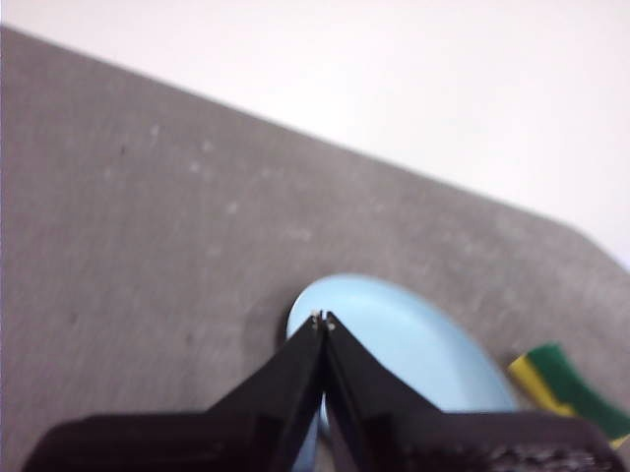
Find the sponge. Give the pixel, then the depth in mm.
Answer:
(571, 388), 418 mm

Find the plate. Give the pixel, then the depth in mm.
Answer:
[413, 344], 415 mm

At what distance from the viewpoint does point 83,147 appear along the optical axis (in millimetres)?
457

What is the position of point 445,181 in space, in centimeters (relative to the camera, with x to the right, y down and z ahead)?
(26.7, -12.1, 97.4)

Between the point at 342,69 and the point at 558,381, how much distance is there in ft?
1.911

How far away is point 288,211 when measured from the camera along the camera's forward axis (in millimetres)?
540

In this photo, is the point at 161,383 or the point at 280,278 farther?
the point at 280,278

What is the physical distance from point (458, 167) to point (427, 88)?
20.6cm

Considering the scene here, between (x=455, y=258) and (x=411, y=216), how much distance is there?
0.103 m

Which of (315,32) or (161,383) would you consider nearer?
(161,383)

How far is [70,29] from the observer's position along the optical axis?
64.6cm

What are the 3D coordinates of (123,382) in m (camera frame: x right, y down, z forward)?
(-0.117, 0.085, 0.264)

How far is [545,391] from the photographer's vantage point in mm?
425

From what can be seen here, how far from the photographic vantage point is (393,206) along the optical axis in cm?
71.3

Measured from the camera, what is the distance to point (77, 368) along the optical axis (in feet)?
0.847

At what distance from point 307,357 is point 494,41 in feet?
2.818

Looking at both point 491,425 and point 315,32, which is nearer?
point 491,425

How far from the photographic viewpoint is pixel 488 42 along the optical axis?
2.642 ft

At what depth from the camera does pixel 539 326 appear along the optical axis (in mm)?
581
